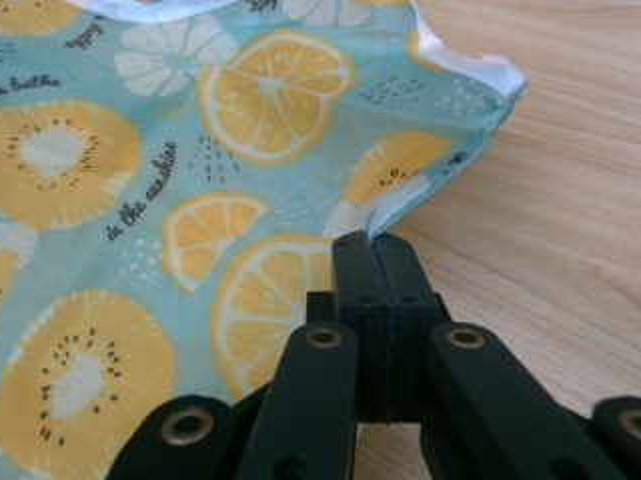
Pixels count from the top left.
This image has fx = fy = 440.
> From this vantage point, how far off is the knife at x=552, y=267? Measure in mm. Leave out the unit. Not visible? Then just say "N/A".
N/A
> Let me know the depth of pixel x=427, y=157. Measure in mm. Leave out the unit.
145
